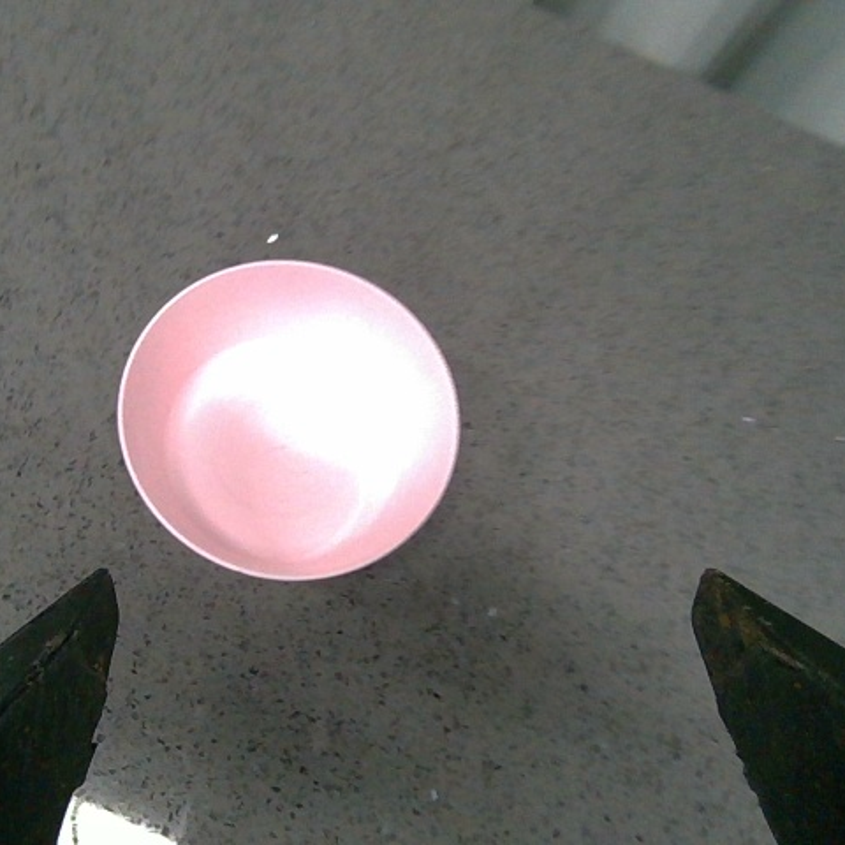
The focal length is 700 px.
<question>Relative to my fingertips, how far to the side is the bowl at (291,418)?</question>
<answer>2.7 centimeters left</answer>
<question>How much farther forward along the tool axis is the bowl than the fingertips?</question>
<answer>approximately 18.0 centimeters</answer>
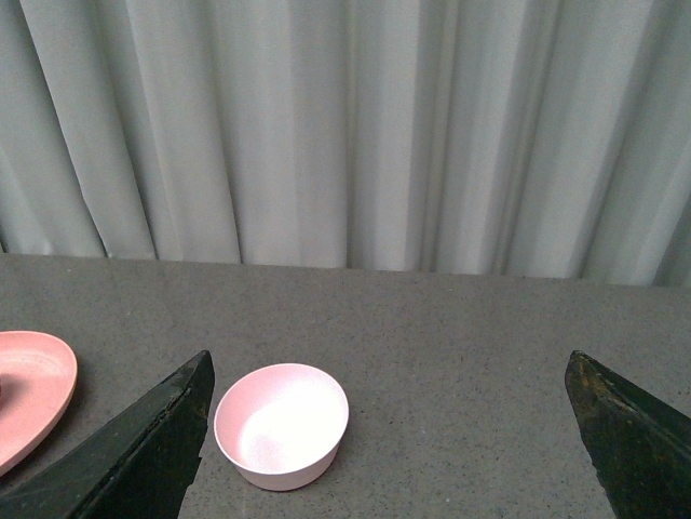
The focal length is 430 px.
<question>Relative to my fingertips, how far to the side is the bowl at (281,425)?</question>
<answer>7.4 centimeters left</answer>
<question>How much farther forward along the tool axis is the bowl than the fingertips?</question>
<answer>approximately 21.8 centimeters</answer>
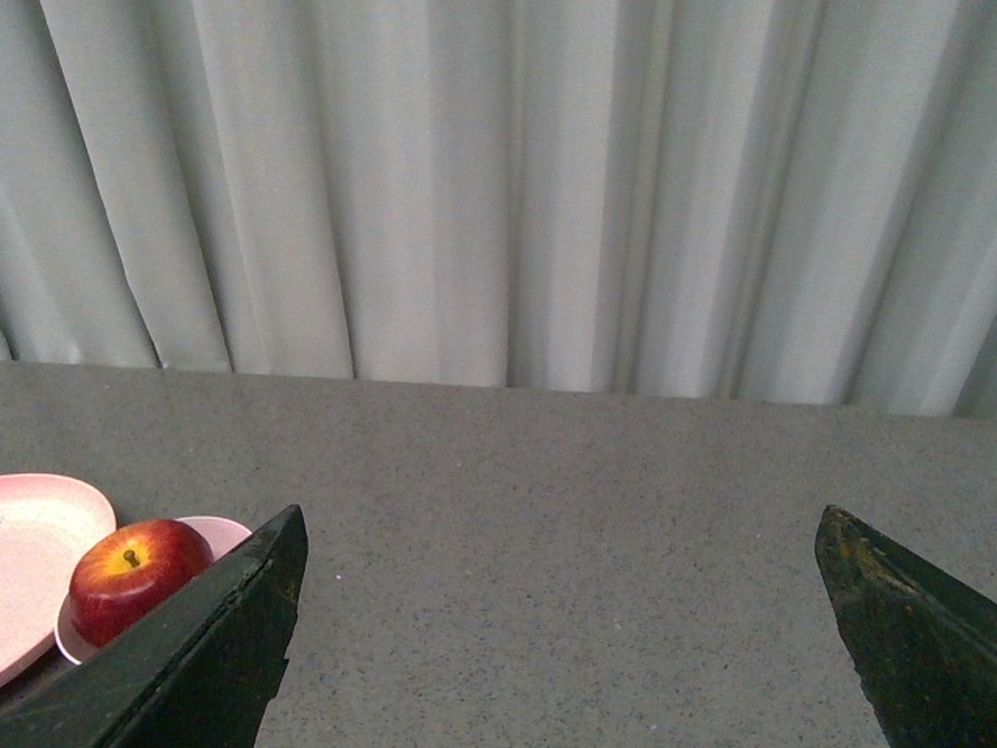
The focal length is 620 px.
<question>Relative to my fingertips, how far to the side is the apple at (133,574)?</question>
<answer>21.8 centimeters left</answer>
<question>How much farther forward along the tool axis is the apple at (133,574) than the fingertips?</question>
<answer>approximately 17.3 centimeters</answer>
